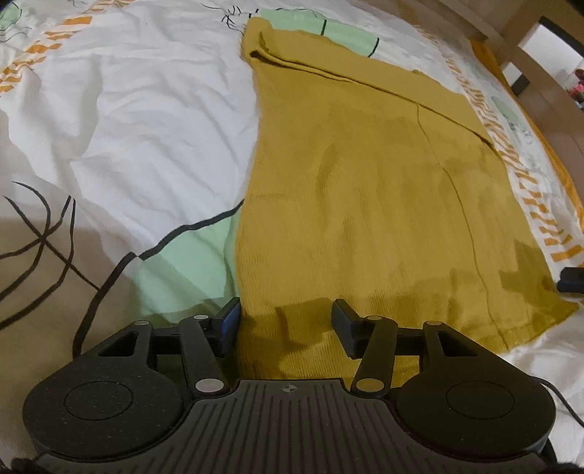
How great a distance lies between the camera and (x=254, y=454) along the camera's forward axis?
0.040 m

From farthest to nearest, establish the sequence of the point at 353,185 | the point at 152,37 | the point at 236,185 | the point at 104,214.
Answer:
the point at 152,37, the point at 353,185, the point at 236,185, the point at 104,214

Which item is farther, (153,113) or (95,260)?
(153,113)

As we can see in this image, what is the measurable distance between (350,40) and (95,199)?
48.5cm

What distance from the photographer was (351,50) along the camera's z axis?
373mm

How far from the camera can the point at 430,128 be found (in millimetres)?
290

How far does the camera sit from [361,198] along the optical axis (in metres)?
0.196

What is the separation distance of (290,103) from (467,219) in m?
0.203

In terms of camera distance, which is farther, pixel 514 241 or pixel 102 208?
pixel 514 241

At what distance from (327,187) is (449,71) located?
628mm

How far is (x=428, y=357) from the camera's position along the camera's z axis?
0.071m

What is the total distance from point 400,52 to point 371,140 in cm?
37.0

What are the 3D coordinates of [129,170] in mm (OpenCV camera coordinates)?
(-109, -51, 158)

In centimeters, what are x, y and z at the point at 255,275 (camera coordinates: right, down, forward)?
(-1.9, 1.7, 15.1)

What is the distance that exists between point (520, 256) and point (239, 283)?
31.2 cm

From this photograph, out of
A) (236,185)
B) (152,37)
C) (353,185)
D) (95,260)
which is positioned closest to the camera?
(95,260)

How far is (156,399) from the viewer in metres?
0.052

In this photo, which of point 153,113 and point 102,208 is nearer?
point 102,208

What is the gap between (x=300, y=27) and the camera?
369 millimetres

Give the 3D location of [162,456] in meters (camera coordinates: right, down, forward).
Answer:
(-0.024, 0.041, 0.036)

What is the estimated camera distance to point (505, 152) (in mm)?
387

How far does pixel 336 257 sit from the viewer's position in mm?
169

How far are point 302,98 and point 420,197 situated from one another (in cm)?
14.6
